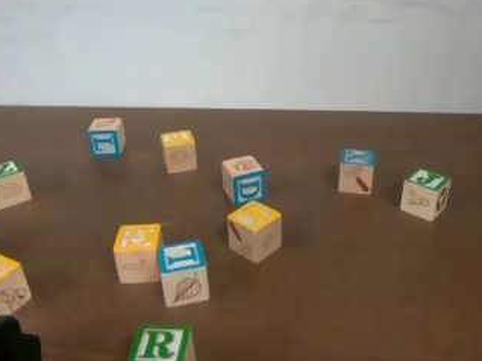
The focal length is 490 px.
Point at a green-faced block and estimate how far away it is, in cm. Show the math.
Pixel: (158, 352)
Opposite edges: (132, 347), (187, 347)
Size in the image = 187 - 132 = 55 px
True size ≈ 3.0 cm
Depth = focal length × true size / size in the image = 490 × 3.0 / 55 = 26.7 cm
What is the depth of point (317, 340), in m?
0.310
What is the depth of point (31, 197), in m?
0.459
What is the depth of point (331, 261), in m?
0.376
